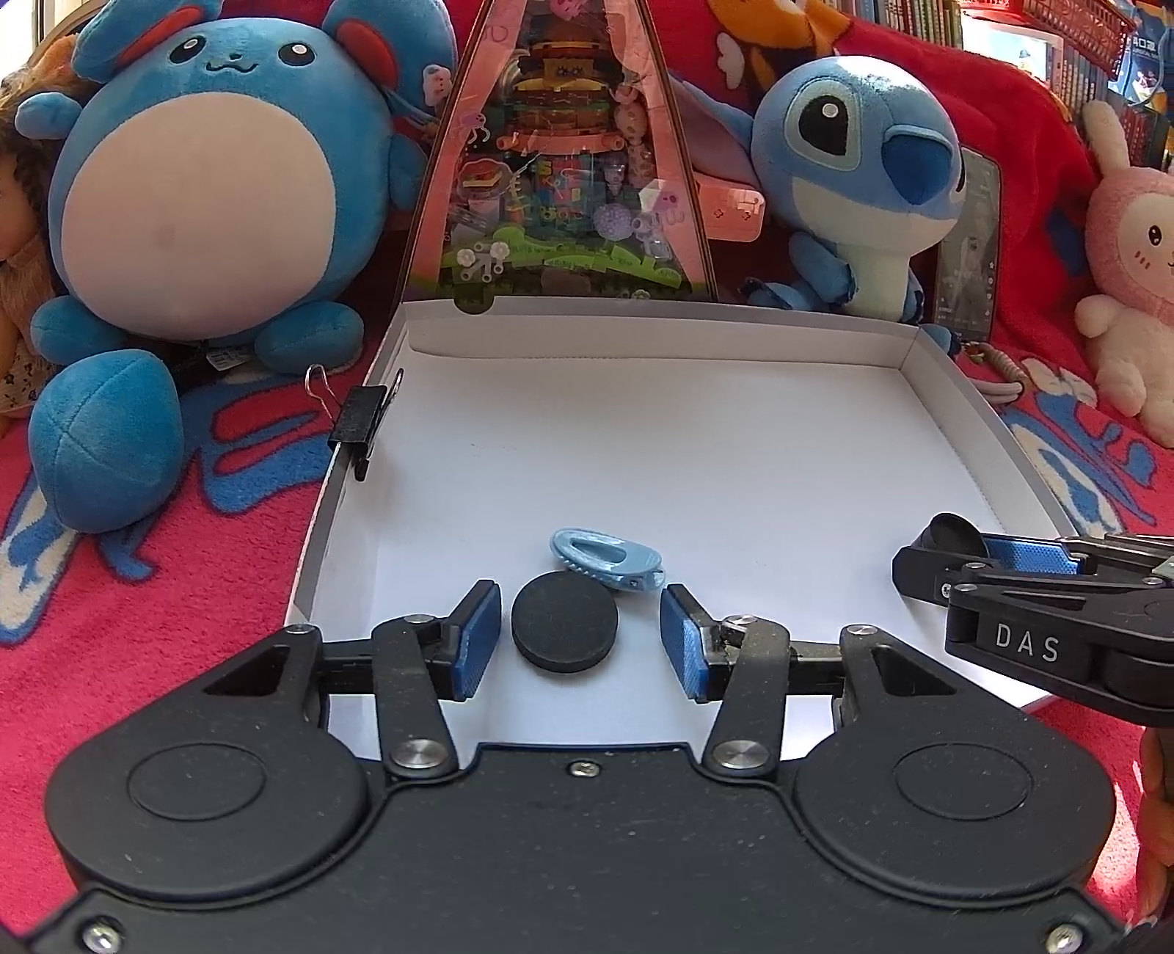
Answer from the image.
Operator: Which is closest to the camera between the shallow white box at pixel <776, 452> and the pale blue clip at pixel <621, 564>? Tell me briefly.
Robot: The pale blue clip, I think.
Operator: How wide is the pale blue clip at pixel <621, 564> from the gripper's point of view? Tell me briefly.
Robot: Somewhere near 1.6cm.
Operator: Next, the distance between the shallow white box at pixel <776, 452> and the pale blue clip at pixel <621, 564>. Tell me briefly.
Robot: Around 10.6cm, point to point.
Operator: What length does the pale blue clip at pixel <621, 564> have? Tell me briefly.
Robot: 3.9cm, roughly.
